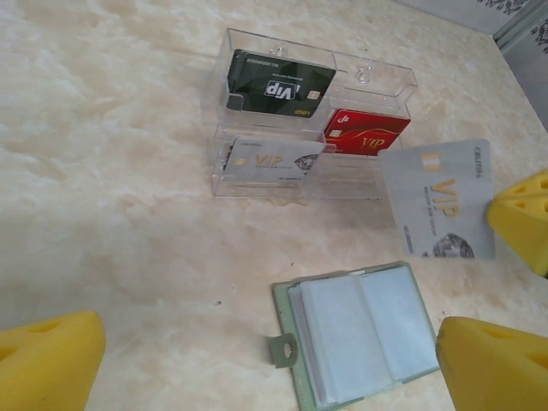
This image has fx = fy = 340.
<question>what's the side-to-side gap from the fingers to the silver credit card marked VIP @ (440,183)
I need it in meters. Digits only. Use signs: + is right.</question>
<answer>0.09</answer>
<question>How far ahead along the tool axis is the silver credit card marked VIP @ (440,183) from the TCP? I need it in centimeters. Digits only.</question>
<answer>10</answer>
